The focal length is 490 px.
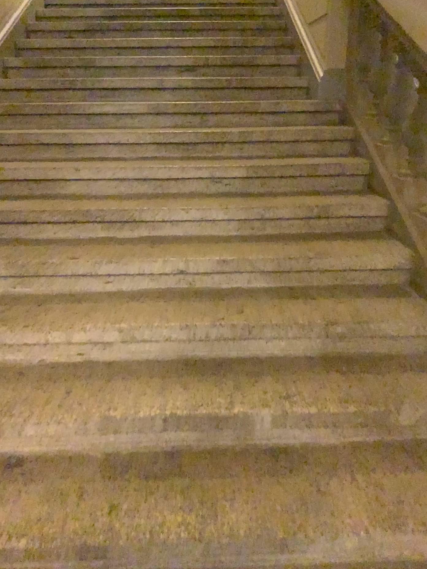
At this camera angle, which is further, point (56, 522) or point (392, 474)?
point (392, 474)

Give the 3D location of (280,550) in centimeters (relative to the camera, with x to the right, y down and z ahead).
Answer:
(18, 71, 132)

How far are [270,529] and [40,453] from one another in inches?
30.5

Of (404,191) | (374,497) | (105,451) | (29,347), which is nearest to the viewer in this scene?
(374,497)

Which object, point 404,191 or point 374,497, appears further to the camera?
point 404,191

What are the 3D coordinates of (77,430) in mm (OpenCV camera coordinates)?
(-438, 471, 1575)

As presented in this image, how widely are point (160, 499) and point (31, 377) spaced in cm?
67

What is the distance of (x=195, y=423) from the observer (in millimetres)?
1591

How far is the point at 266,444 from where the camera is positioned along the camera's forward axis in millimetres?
1621

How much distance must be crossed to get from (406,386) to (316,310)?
42 cm

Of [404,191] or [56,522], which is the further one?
[404,191]

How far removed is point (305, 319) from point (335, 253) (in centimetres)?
42

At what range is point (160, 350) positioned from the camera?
6.06 feet

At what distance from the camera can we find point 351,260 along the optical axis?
2.12 m

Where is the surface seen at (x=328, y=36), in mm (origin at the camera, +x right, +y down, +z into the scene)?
(739, -1591, 3123)

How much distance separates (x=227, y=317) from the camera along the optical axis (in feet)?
6.24

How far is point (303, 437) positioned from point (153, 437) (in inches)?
19.4

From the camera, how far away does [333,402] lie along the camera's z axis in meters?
1.64

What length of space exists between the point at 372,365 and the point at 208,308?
66cm

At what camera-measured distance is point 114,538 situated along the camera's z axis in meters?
1.32

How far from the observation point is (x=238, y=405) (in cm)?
163

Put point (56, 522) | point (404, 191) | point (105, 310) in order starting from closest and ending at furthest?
1. point (56, 522)
2. point (105, 310)
3. point (404, 191)

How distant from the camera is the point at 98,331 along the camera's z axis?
1844 millimetres
